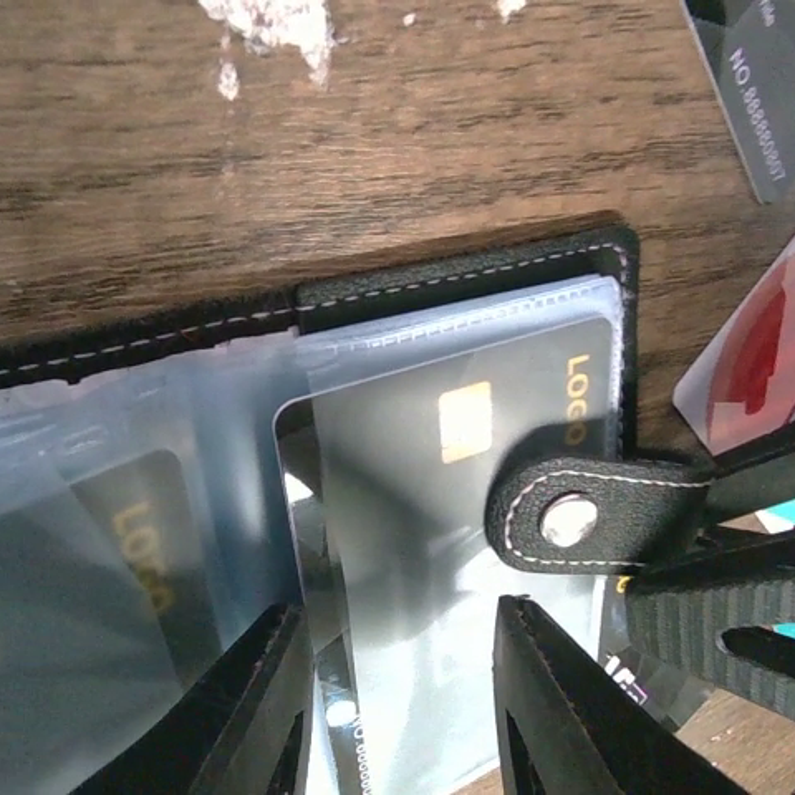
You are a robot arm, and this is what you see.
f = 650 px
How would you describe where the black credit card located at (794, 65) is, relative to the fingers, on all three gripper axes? right by 0.066 m, then up by 0.078 m, then forward by 0.052 m
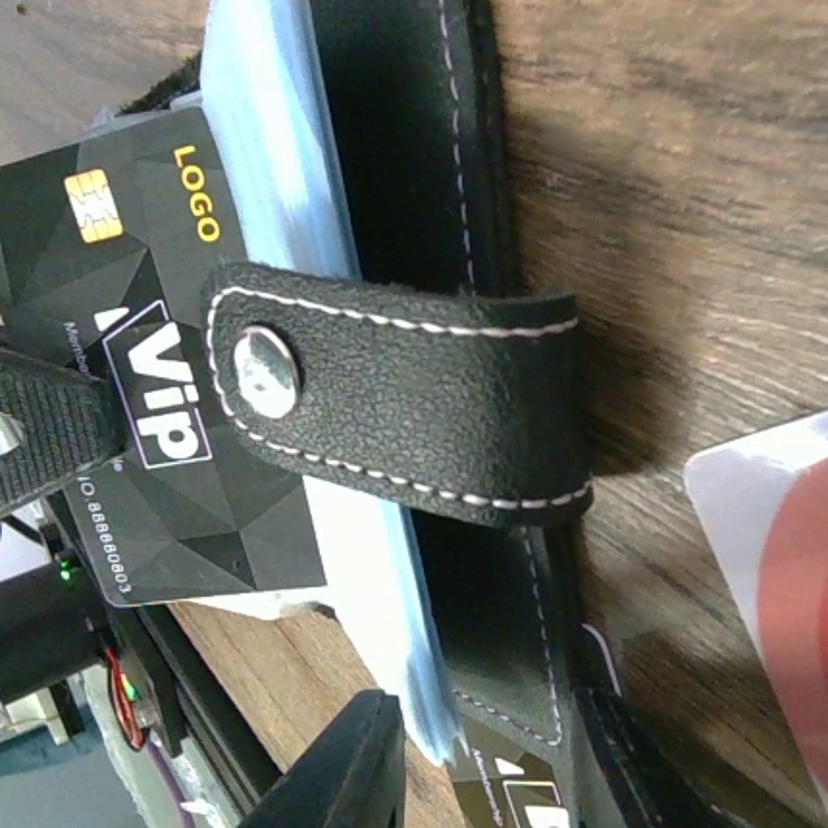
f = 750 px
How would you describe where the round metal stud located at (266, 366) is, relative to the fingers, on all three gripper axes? left by 0.023 m, then up by 0.048 m, then forward by 0.002 m
